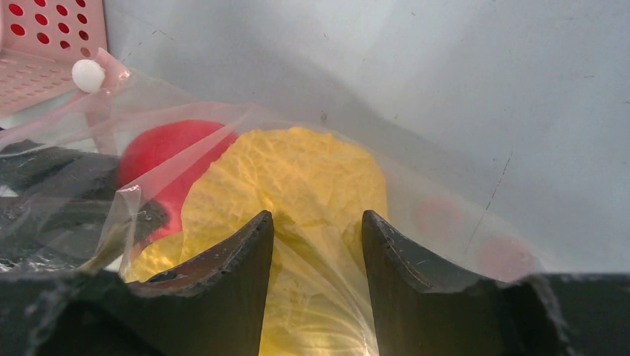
Query: If the photo were rotated a quarter turn counterclockwise, would the red fruit located at (163, 141) end up nearer the top or bottom?
Result: bottom
Query: If you kept only the pixel columns with index below width / 2, would the part of the pink slatted basket located at (53, 36) still be visible?
Result: yes
